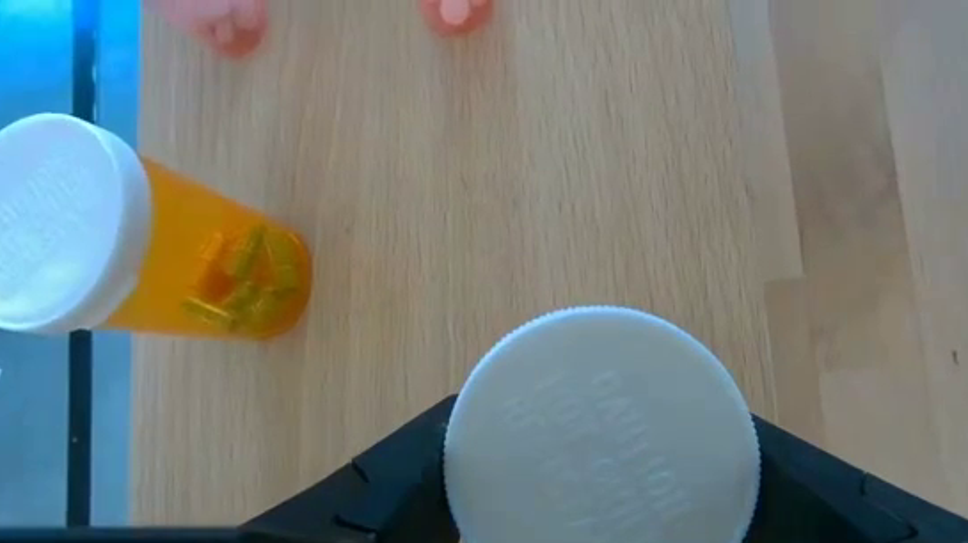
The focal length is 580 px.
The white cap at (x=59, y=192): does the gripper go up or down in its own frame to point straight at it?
Up.
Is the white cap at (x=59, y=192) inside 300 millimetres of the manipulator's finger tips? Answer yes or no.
Yes.
